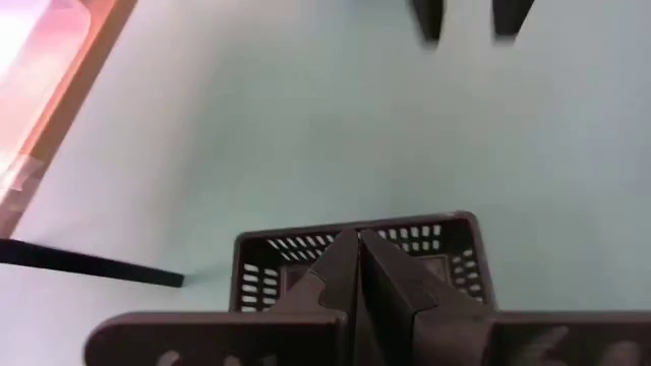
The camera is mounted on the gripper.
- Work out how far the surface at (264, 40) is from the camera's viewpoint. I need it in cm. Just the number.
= 36.8
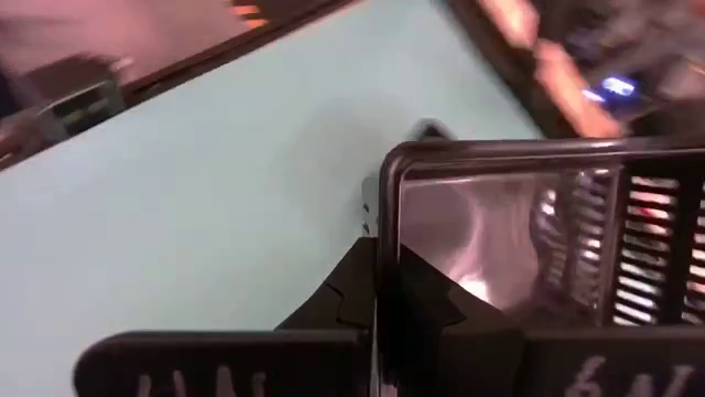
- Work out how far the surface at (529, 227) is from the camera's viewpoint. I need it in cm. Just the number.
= 15.3
